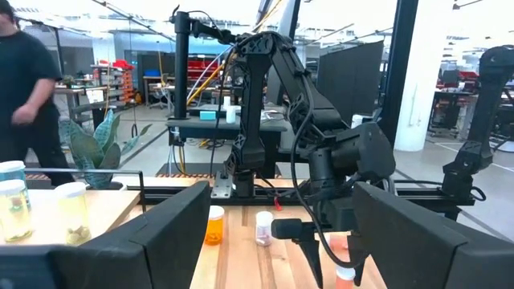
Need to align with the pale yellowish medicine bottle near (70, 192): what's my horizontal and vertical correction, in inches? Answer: 8.1 inches to the left; 3.1 inches down
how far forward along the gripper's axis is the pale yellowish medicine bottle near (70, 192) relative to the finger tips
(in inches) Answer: approx. 5.3 inches
